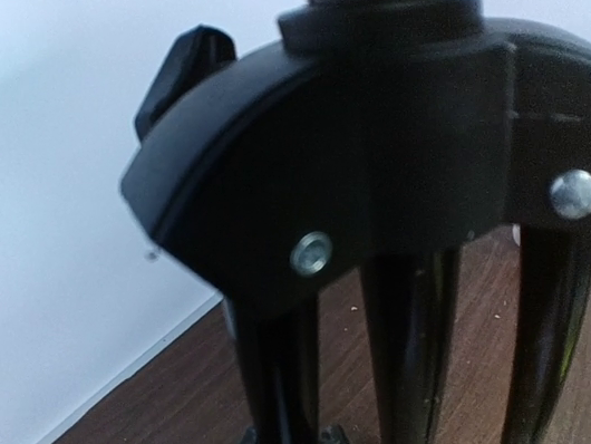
Estimate the distance between the camera and the spot at (491, 350).
Answer:
346 mm.
From this vantage point, how far off is the spot at (152, 319)?
Answer:
466 mm.
In terms of distance from the camera, does the spot at (95, 98) exceed the spot at (86, 382)? Return a boolean.
Answer:
False
Tell me how far it is between the spot at (22, 267) and the spot at (152, 319).
Answer:
189 mm.
